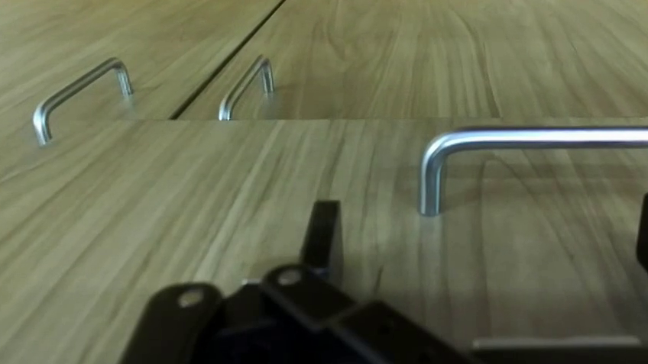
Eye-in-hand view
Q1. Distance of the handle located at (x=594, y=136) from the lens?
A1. Around 16.2 cm.

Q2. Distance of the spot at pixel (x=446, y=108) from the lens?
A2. Around 37.2 cm.

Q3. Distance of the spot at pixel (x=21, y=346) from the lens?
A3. Around 15.0 cm.

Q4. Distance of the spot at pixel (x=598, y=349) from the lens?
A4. Around 8.9 cm.

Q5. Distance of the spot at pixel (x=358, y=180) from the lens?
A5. Around 20.6 cm.

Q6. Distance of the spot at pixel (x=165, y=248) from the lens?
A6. Around 18.0 cm.

